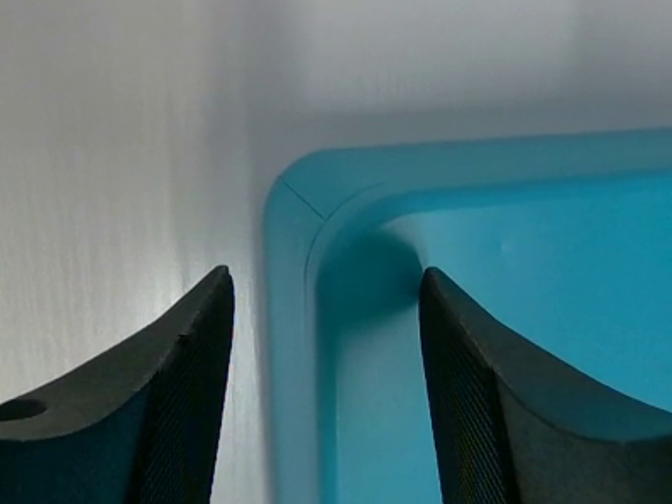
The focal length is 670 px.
Q: From the camera, how far is the spot at x=557, y=430? Give it in inches. Digits only.
A: 2.5
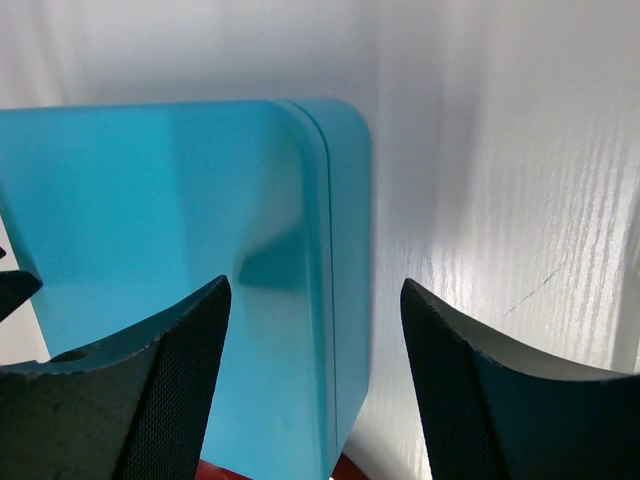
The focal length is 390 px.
Q: From the camera, how far is the spot at x=293, y=19? Give it in inches. Digits only.
A: 7.2
